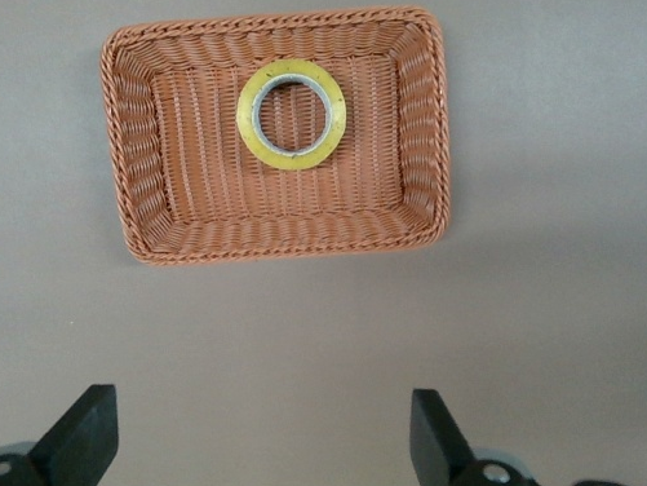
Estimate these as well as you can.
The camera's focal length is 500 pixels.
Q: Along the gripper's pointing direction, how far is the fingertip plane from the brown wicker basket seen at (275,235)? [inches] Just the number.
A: 15.7
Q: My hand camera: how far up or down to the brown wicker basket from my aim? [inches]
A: up: 0.7
